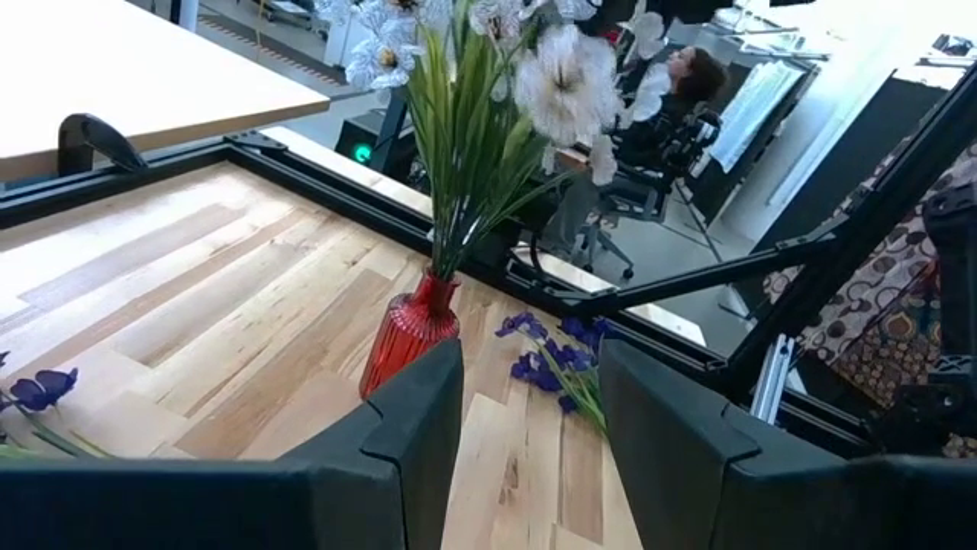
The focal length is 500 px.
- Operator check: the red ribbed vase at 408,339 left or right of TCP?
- Left.
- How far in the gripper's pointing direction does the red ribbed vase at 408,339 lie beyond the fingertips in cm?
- 20.5 cm.
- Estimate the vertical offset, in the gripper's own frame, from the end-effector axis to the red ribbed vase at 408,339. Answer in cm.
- 9.8 cm down.
